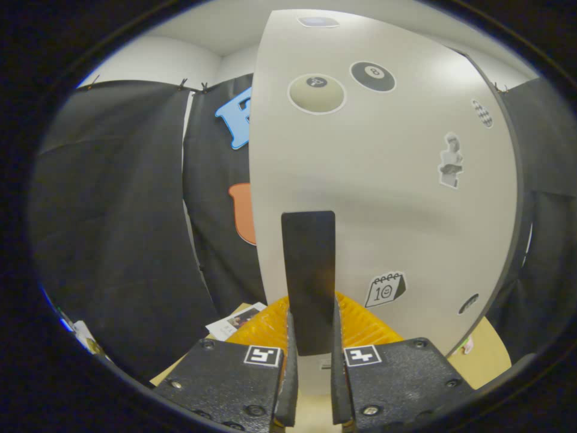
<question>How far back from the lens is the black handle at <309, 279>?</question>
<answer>11.0 cm</answer>
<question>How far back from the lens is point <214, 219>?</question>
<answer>87.4 cm</answer>
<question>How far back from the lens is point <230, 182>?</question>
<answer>85.7 cm</answer>
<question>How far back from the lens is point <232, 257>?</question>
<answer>86.0 cm</answer>
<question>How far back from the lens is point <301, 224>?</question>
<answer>10.9 cm</answer>
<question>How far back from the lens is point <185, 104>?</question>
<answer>85.1 cm</answer>
